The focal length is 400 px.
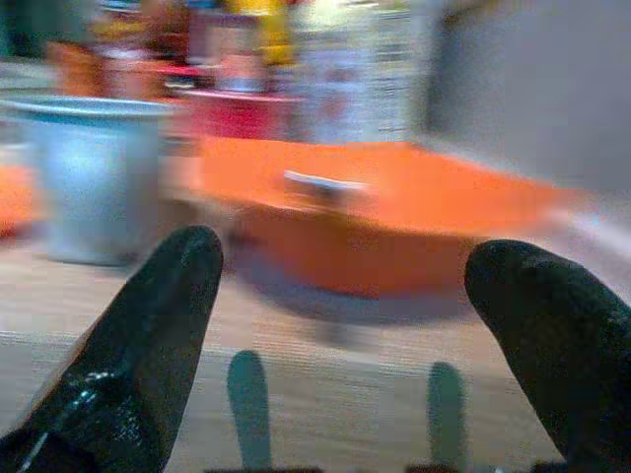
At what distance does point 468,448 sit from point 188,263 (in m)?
0.15

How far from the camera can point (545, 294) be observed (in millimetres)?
74

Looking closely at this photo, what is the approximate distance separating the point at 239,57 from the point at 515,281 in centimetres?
42.0

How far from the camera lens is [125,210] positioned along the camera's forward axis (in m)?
0.20

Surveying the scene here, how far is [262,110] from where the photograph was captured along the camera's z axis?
0.41 metres

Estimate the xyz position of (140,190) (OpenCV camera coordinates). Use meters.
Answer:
(-0.084, -0.020, 0.196)

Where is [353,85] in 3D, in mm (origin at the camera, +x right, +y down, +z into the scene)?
(45, -162, 440)

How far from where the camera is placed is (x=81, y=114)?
182 mm

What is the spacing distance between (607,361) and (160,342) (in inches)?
2.75

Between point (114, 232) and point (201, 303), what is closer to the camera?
point (201, 303)

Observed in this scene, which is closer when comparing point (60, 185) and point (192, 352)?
point (192, 352)

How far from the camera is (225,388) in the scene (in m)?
0.16

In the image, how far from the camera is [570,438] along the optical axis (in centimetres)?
7.0

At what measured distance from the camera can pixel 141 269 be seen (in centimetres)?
7.7

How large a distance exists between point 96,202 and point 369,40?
12.88 inches

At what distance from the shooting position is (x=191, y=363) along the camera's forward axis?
0.263 ft

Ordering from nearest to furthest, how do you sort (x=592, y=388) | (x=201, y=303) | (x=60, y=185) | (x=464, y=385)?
(x=592, y=388)
(x=201, y=303)
(x=464, y=385)
(x=60, y=185)
